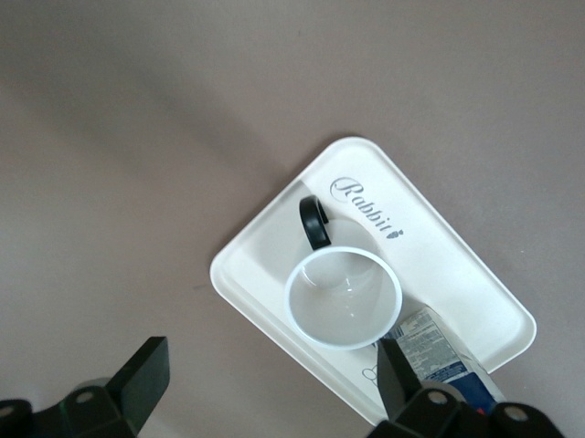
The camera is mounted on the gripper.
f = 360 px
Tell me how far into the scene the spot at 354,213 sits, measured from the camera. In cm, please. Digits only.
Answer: 35.0
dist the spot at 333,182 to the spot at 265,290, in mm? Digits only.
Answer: 137
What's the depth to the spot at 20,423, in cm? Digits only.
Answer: 9.5
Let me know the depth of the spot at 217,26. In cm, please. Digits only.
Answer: 30.6
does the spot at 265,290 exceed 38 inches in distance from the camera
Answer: no
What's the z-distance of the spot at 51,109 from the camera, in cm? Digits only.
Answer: 33.6
